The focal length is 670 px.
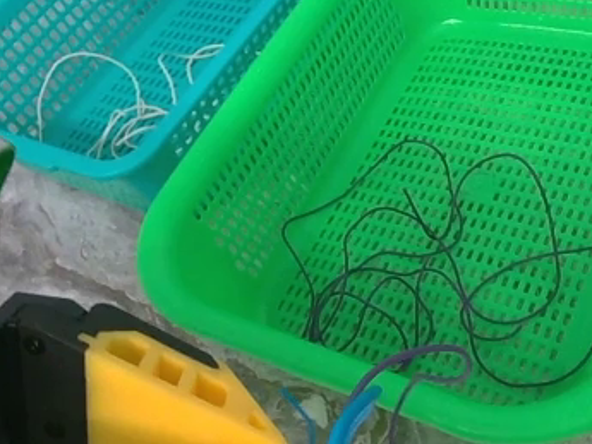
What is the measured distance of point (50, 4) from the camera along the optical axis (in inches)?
23.26

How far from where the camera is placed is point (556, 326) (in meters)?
0.360

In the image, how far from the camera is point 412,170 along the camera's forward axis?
18.12 inches

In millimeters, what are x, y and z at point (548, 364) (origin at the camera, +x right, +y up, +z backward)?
(135, -76, -349)

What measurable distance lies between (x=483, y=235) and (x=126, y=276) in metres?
0.251

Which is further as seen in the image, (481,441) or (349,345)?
(349,345)

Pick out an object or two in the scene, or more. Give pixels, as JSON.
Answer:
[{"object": "thin purple cable", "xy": [426, 350]}, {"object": "blue cable", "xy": [345, 427]}]

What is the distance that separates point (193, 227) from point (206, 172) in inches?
1.29

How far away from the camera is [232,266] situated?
1.343ft

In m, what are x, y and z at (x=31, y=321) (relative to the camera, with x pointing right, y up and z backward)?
(-0.066, -0.025, -0.168)

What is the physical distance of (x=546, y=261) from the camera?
1.269ft

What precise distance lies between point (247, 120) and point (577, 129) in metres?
0.216

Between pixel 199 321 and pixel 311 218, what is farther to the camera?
pixel 311 218

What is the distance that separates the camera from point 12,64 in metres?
0.571

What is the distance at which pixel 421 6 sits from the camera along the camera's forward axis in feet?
1.725

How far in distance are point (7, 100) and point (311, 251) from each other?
0.304 meters

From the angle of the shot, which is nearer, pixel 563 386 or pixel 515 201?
pixel 563 386

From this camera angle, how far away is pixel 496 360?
0.360 meters
